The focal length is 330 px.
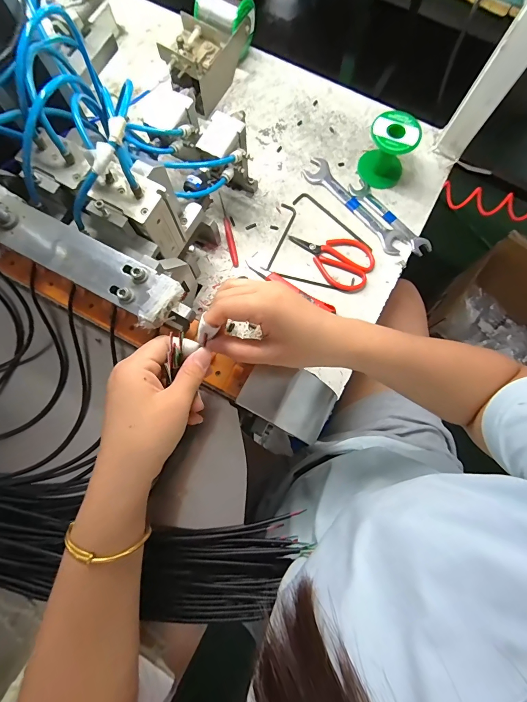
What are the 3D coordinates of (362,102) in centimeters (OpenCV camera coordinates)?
(16.5, -41.6, 54.7)

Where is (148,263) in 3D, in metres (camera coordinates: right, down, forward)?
(-0.094, -0.071, 0.267)

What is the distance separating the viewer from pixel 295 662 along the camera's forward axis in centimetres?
18.7

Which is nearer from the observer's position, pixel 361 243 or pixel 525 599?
pixel 525 599

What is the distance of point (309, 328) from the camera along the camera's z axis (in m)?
0.253

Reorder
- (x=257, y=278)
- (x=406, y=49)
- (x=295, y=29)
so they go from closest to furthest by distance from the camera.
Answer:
1. (x=257, y=278)
2. (x=406, y=49)
3. (x=295, y=29)

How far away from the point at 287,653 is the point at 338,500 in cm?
16.0

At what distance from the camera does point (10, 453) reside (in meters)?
0.319

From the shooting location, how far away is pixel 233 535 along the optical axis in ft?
1.018

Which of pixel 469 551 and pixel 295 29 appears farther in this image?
pixel 295 29

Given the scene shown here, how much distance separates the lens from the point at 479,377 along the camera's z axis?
1.037ft

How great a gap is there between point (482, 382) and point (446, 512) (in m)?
0.152

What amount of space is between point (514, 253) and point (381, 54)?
85.1 centimetres

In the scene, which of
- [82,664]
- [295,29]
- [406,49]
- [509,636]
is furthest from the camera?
[295,29]

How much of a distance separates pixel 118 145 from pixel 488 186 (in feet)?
4.409

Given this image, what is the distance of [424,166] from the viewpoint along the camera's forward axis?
52.5cm

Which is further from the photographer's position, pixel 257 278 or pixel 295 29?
pixel 295 29

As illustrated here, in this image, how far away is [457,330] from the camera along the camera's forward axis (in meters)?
1.041

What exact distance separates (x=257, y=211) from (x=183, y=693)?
638 millimetres

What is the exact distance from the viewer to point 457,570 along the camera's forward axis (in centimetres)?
18.6

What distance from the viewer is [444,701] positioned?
0.148 metres

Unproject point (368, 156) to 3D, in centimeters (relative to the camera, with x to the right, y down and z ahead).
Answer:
(16.5, -30.6, 51.5)

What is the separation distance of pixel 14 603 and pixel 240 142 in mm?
552
